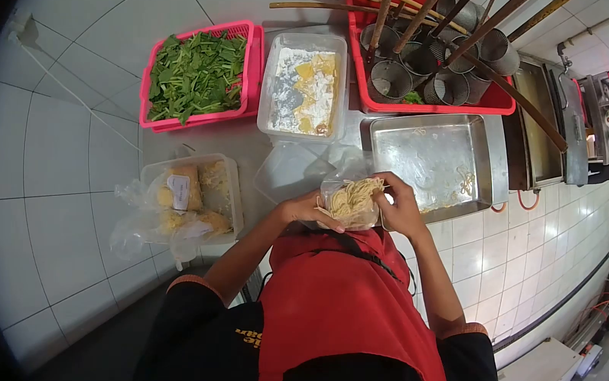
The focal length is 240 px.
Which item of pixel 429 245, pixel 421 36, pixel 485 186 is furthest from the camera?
pixel 485 186

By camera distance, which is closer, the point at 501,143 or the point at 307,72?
the point at 307,72

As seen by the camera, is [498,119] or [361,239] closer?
[361,239]

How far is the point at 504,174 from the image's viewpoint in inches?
21.87

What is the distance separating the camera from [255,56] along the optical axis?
0.571 meters

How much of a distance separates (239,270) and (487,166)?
0.678 m

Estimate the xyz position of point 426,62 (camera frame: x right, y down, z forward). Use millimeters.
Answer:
(304, -326, 471)

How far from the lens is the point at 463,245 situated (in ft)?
4.523

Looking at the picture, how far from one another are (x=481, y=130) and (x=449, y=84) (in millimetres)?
162

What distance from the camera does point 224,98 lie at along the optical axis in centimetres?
54.8

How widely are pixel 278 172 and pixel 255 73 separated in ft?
0.929

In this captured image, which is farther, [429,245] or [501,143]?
[501,143]

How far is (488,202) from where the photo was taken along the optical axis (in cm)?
51.8

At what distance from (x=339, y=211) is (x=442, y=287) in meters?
0.252

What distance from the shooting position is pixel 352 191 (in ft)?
1.490

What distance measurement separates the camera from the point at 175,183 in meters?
0.540

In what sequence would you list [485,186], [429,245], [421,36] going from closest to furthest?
1. [429,245]
2. [421,36]
3. [485,186]

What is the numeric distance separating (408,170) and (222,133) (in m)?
0.525

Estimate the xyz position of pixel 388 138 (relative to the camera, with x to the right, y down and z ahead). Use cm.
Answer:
(21.9, -13.7, 58.2)

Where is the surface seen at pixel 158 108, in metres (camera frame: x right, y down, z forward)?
(-0.430, -0.228, 0.551)

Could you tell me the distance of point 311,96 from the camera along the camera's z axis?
1.631 feet

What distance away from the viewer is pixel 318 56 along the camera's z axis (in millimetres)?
495

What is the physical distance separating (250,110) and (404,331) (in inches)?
22.55
